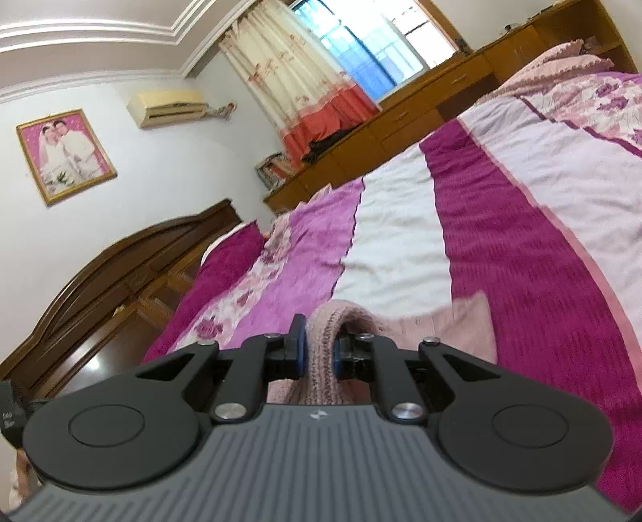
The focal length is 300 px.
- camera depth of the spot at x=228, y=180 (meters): 2.56
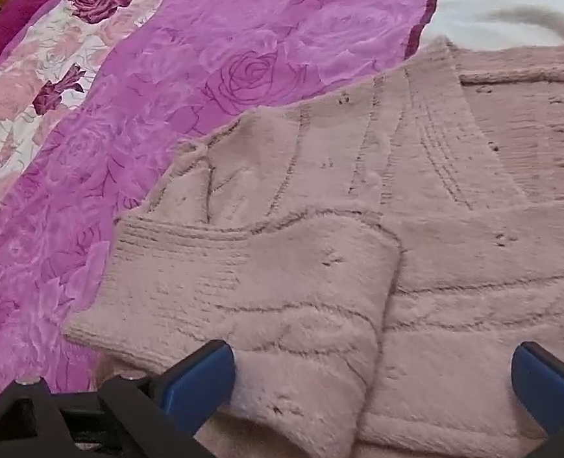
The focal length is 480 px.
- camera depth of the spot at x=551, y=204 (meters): 0.18
